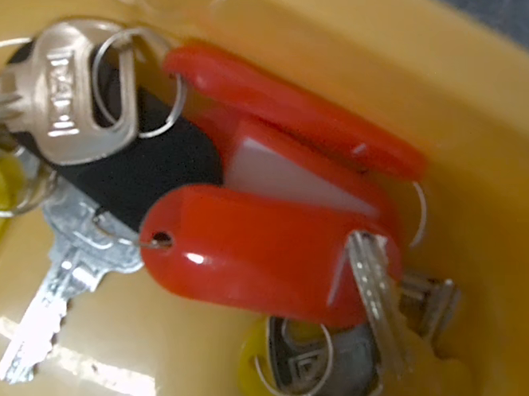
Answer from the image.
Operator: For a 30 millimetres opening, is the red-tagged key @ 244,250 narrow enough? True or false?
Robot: True
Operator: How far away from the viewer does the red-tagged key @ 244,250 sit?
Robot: Its depth is about 9.4 centimetres.
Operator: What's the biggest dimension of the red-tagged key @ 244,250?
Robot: Around 3.8 centimetres long.
